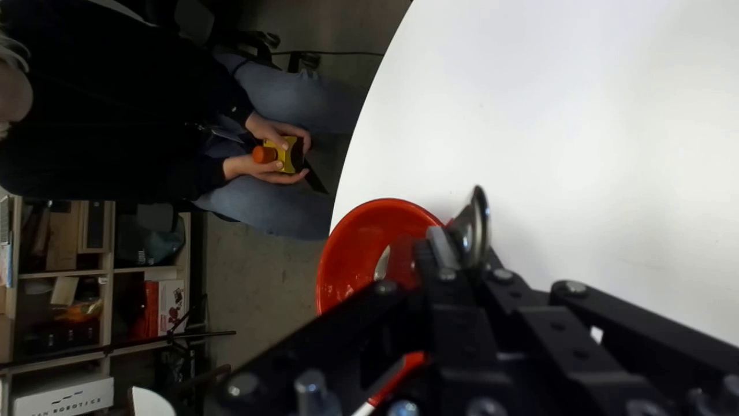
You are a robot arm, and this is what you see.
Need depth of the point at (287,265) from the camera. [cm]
165.4 cm.
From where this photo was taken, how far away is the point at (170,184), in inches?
39.1 in.
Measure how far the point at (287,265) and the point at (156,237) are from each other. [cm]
71.6 cm.
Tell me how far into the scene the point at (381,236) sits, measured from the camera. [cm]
37.1 cm.
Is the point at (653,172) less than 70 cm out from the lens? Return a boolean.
True
